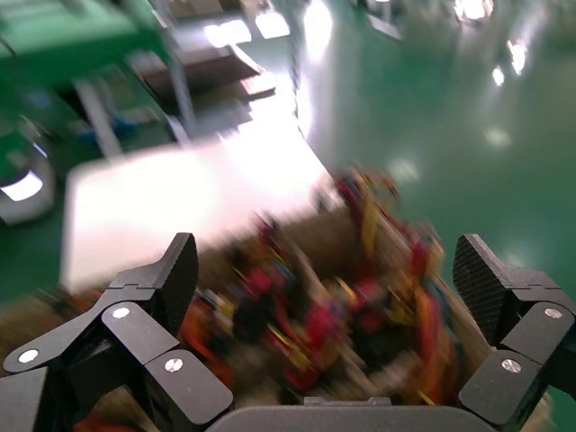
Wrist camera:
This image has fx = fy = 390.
(1) Would the blurred bundles near column 348, row 298 be more than 20 centimeters from the camera in this shot? True or false?
Solution: True.
(2) Give me the direct distance from point column 370, row 194 to the blurred bundles near column 348, row 298. Reply in plain English.
Solution: Straight-line distance, point column 370, row 194 to the blurred bundles near column 348, row 298: 14.6 centimeters.
(3) Is point column 342, row 157 set back farther from the camera than point column 203, row 251? True or false?
Solution: True.
(4) Give me the depth of point column 434, row 151. Reply in plain English.
Solution: Along the camera's viewing axis, point column 434, row 151 is 199.2 centimeters out.
(5) Is point column 370, row 194 less than 60 centimeters out from the lens? True or false?
Solution: True.
(6) Can you tell if point column 337, row 331 is more than 12 centimeters away from the camera? True or false?
Solution: True.
